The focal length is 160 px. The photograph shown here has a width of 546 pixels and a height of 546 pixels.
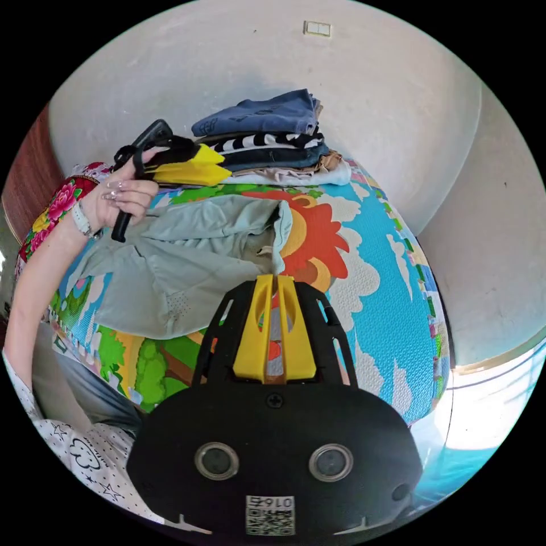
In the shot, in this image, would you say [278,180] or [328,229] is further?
[278,180]

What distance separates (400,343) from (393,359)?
0.030m

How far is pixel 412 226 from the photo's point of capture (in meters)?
1.006

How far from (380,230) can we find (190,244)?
463 mm

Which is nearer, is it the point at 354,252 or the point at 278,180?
the point at 354,252

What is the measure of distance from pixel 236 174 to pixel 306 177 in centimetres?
24.4

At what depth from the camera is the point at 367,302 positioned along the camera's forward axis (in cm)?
24.8

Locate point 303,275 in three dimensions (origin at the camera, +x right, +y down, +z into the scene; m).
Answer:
(0.051, -0.004, 0.284)

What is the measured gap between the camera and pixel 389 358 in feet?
0.646

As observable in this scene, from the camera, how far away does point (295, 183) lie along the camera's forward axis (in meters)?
0.467

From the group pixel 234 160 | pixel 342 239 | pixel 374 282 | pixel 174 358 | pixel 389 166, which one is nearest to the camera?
pixel 174 358

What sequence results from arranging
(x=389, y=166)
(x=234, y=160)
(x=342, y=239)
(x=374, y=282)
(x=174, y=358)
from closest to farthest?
(x=174, y=358) < (x=374, y=282) < (x=342, y=239) < (x=234, y=160) < (x=389, y=166)

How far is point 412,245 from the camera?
313mm

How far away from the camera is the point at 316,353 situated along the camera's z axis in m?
0.065

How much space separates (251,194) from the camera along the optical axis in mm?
459

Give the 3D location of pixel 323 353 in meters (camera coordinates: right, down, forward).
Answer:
(0.021, 0.034, 0.064)

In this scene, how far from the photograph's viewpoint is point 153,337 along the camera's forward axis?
0.734 ft

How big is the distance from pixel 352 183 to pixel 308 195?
208mm

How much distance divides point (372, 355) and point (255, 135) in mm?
594

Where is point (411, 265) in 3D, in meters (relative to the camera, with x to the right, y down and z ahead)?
(0.305, -0.026, 0.281)

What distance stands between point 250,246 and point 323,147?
0.423 metres

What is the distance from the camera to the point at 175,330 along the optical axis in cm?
23.3

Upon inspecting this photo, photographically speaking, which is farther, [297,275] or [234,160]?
[234,160]
